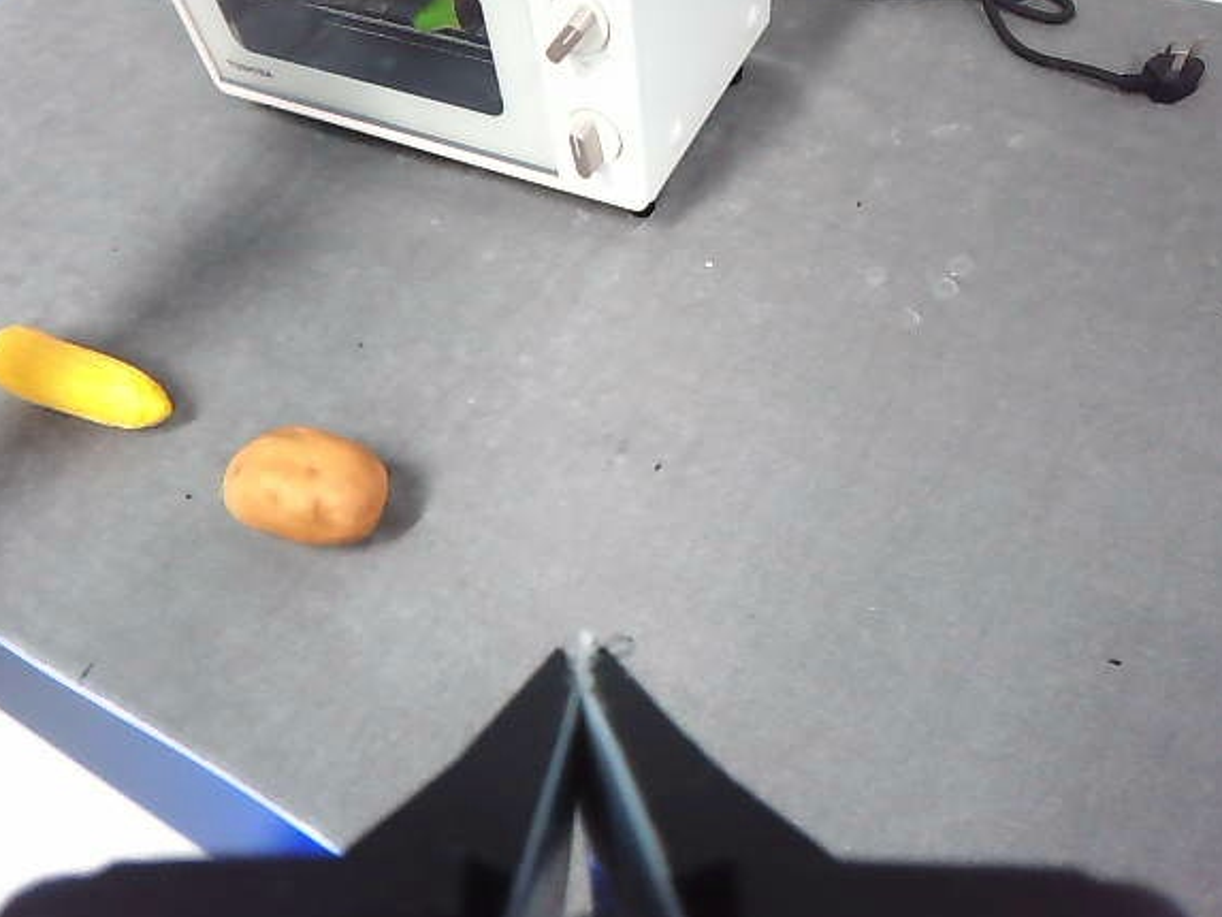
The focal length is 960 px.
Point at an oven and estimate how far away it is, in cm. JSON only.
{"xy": [674, 65], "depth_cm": 57.6}
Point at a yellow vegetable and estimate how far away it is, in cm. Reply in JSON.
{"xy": [73, 380], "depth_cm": 58.1}
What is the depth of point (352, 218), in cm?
67.6
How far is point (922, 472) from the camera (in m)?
0.528
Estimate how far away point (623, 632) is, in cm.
50.0
